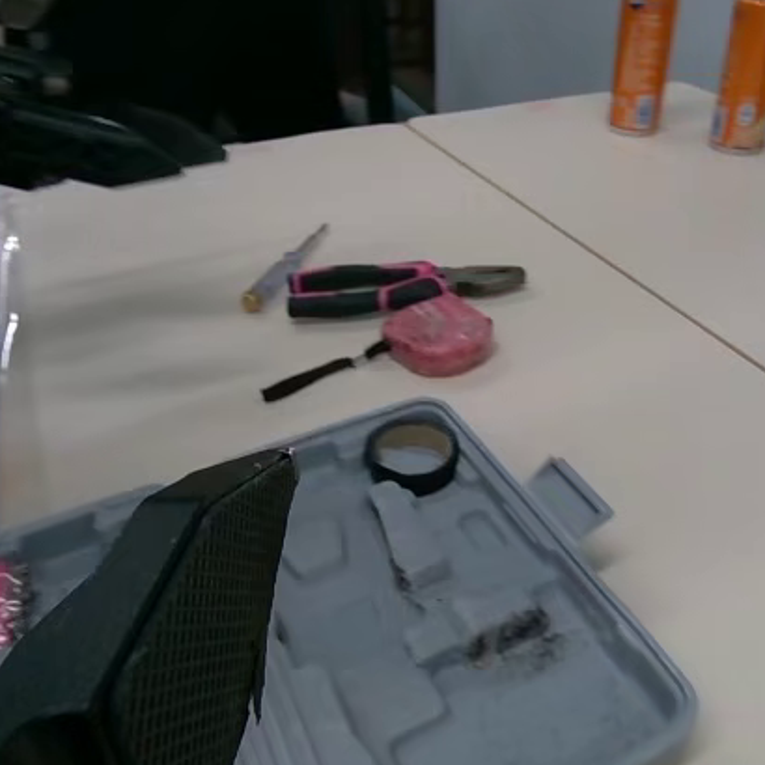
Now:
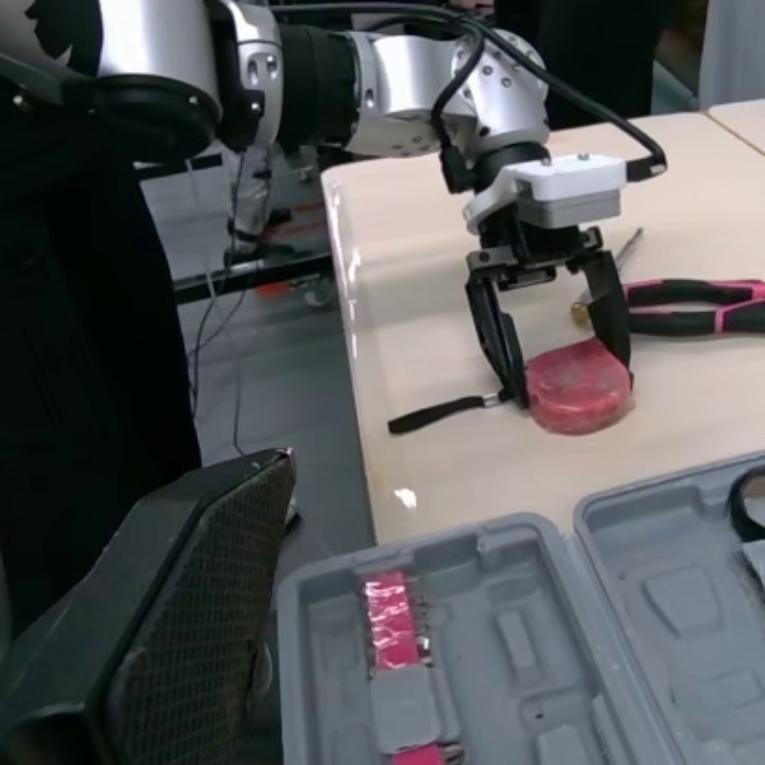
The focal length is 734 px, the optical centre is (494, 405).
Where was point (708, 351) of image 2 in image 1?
[373, 328]
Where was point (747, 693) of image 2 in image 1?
[359, 620]
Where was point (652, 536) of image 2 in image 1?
hidden
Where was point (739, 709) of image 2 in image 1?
[349, 636]
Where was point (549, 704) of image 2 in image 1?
hidden
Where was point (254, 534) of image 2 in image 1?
on the gripper
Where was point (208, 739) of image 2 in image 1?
on the gripper
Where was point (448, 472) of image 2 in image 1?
[90, 465]
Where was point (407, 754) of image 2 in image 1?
out of view
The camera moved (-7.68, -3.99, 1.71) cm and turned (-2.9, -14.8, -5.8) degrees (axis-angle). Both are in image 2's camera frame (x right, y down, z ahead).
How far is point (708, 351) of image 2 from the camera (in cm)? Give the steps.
In image 1: (373, 328)
Lens distortion: small
Corrected for the turn = (373, 328) rotated by (2.9, 14.8, 5.8) degrees = (574, 289)
Shift in x = 574 - 708 = -134 px
Pixels from centre = 574 - 494 = 80 px
Depth = (focal length * move right - pixels from centre * move ahead) / shift = (734 * (-7.68) - 80 * 1.71) / (-134) = (-5637.12 - 136.8) / (-134) = -5773.92 / (-134) = 43.1 cm
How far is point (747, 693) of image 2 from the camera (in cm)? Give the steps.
In image 1: (359, 620)
Lens distortion: small
Corrected for the turn = (359, 620) rotated by (2.9, 14.8, 5.8) degrees = (532, 572)
Shift in x = 532 - 747 = -215 px
Pixels from centre = 532 - 494 = 38 px
Depth = (focal length * move right - pixels from centre * move ahead) / shift = (734 * (-7.68) - 38 * 1.71) / (-215) = (-5637.12 - 64.98) / (-215) = -5702.1 / (-215) = 26.5 cm
